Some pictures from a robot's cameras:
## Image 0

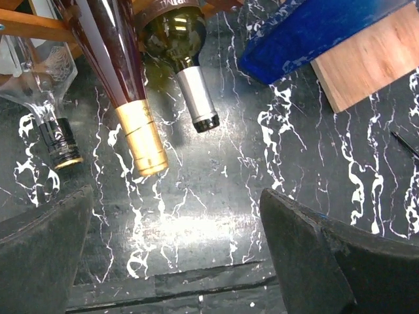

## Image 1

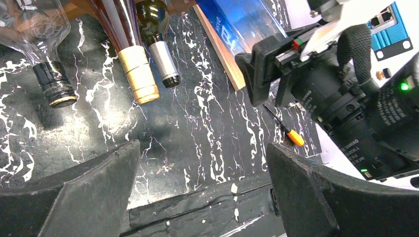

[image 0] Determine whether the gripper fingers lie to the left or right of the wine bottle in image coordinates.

Right

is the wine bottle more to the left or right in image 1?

Left

